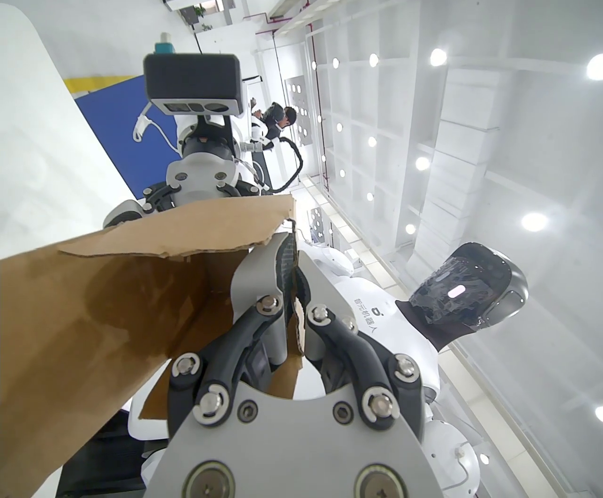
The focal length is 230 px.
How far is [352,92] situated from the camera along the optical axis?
17.877 feet

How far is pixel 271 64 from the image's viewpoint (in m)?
6.417

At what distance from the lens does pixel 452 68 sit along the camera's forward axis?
3157mm

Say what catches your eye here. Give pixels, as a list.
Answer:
- thin cardboard wall (297,326)

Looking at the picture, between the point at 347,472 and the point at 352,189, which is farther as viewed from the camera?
the point at 352,189

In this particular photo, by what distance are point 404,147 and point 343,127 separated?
2.415m

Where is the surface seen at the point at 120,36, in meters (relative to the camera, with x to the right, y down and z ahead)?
(-2.015, -2.543, 2.343)

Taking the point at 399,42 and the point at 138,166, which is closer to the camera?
the point at 138,166

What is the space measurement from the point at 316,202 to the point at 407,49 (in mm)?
4624

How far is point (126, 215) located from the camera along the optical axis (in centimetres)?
18.8

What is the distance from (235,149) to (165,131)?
138.0cm

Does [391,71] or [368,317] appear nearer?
[368,317]

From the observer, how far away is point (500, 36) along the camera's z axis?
2416mm

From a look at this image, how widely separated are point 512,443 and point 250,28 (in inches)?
434.54

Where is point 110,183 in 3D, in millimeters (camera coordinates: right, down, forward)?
(-494, -194, 586)

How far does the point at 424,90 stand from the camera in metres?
3.730

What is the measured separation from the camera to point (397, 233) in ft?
18.157

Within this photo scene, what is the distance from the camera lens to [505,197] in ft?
10.341
